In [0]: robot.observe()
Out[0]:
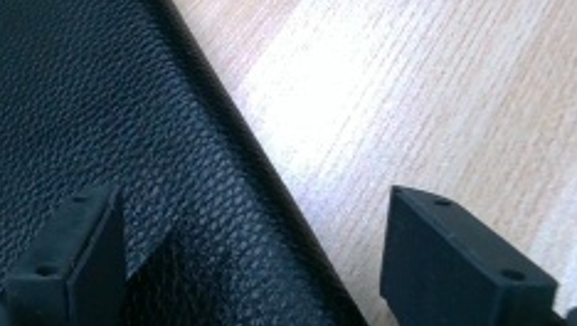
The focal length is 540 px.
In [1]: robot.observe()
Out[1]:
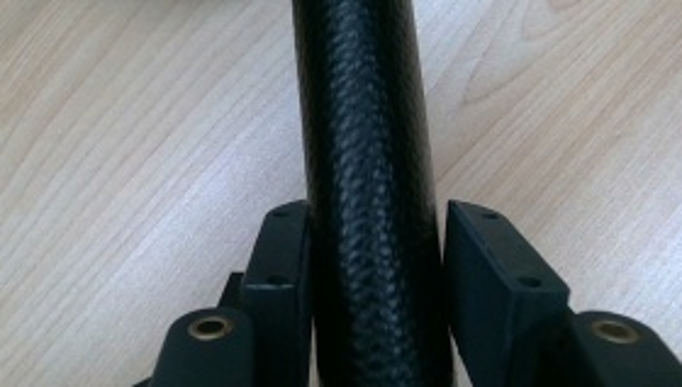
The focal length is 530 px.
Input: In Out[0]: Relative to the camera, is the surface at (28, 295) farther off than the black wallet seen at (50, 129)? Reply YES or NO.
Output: NO
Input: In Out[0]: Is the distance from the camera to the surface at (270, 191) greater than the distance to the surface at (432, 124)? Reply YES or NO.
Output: NO
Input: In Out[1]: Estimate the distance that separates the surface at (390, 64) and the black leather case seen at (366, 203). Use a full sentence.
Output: From the surface at (390, 64) to the black leather case seen at (366, 203) it is 0.027 m.
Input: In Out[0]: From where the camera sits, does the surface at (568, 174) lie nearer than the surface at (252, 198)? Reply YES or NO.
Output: NO
